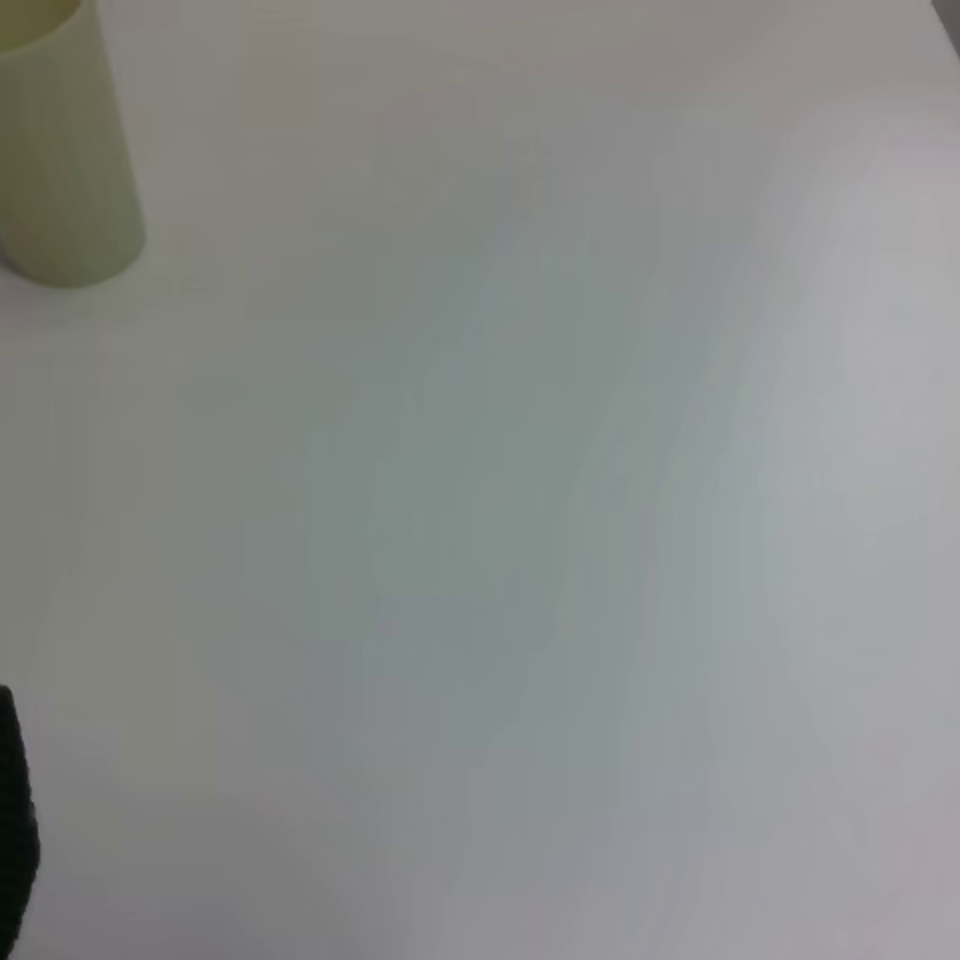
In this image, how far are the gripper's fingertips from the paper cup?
11.4 in

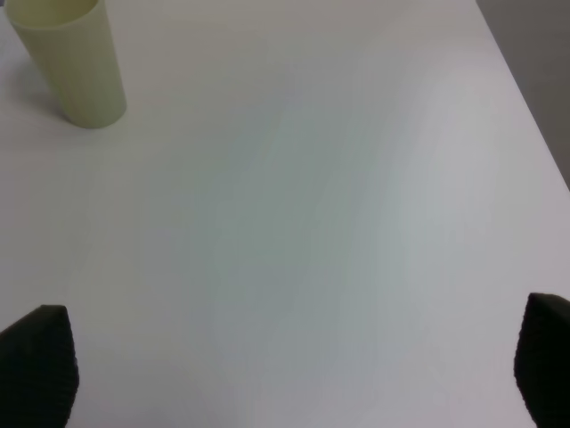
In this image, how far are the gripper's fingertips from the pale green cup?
11.5 in

